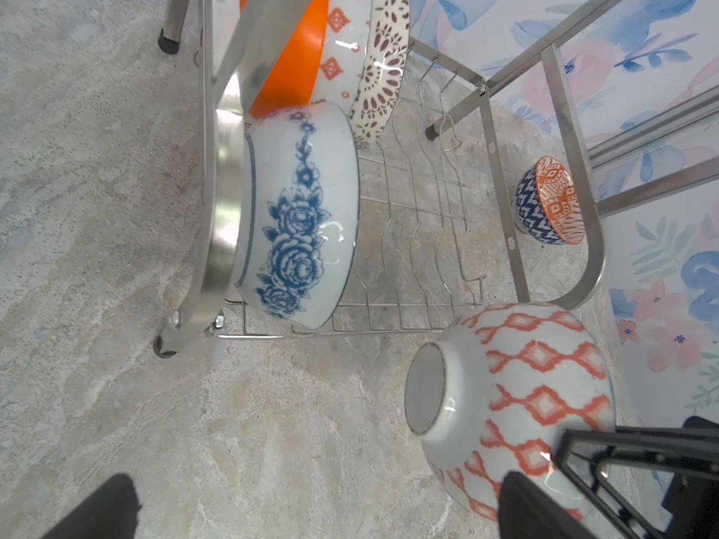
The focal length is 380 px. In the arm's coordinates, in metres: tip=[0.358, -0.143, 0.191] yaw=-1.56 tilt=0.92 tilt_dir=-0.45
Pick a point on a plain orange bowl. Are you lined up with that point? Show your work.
Plain orange bowl: at (291, 80)
Going straight down, the gripper lands at: (172, 446)
Gap right in the picture ≈ 0.023 m
Gap up in the picture ≈ 0.191 m
Picture right, in the arm's axes = (cos(yaw), sin(yaw)) = (cos(-1.56), sin(-1.56)) = (0.011, -1.000)
Picture up, in the arm's axes = (-sin(yaw), cos(yaw)) = (1.000, 0.011)
Move = gap right * picture right + gap up * picture up = 0.023 * (0.011, -1.000) + 0.191 * (1.000, 0.011) = (0.191, -0.021) m
New position = tip + move = (0.358, -0.143) + (0.191, -0.021) = (0.549, -0.164) m
Distance to move = sqrt(0.191^2 + (-0.021)^2) = 0.192 m
Lined up (within 0.02 m)? 0.192 >= 0.02, so no
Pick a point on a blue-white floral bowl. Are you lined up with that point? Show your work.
Blue-white floral bowl: at (302, 173)
Going straight down, the gripper lands at: (172, 446)
Gap right in the picture ≈ 0.013 m
Gap up in the picture ≈ 0.109 m
Picture right, in the arm's axes = (cos(yaw), sin(yaw)) = (cos(-1.56), sin(-1.56)) = (0.011, -1.000)
Picture up, in the arm's axes = (-sin(yaw), cos(yaw)) = (1.000, 0.011)
Move = gap right * picture right + gap up * picture up = 0.013 * (0.011, -1.000) + 0.109 * (1.000, 0.011) = (0.109, -0.012) m
New position = tip + move = (0.358, -0.143) + (0.109, -0.012) = (0.467, -0.155) m
Distance to move = sqrt(0.109^2 + (-0.012)^2) = 0.110 m
Lined up (within 0.02 m)? 0.110 >= 0.02, so no
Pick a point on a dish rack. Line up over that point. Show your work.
Dish rack: at (243, 39)
Going straight down, the gripper lands at: (172, 446)
Gap right in the picture ≈ -0.027 m (measured parallel to the ground, though from here the point appears right of the landing spot)
Gap up in the picture ≈ 0.125 m
Picture right, in the arm's axes = (cos(yaw), sin(yaw)) = (cos(-1.56), sin(-1.56)) = (0.011, -1.000)
Picture up, in the arm's axes = (-sin(yaw), cos(yaw)) = (1.000, 0.011)
Move = gap right * picture right + gap up * picture up = -0.027 * (0.011, -1.000) + 0.125 * (1.000, 0.011) = (0.125, 0.028) m
New position = tip + move = (0.358, -0.143) + (0.125, 0.028) = (0.483, -0.115) m
Distance to move = sqrt(0.125^2 + 0.028^2) = 0.128 m
Lined up before moving (within 0.02 m)? 0.128 >= 0.02, so no
